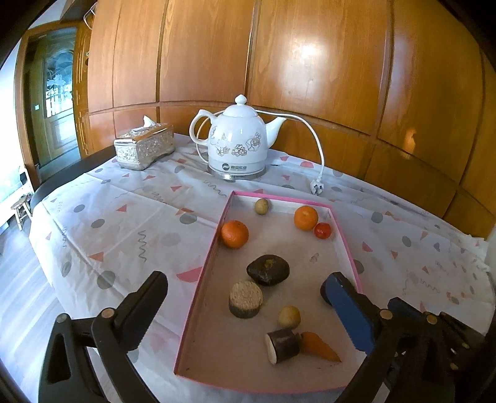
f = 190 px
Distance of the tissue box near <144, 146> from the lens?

The z-distance from the camera to the tissue box near <144, 146> is 0.436m.

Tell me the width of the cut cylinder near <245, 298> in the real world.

Measured across, the cut cylinder near <245, 298> comes to 0.034m.

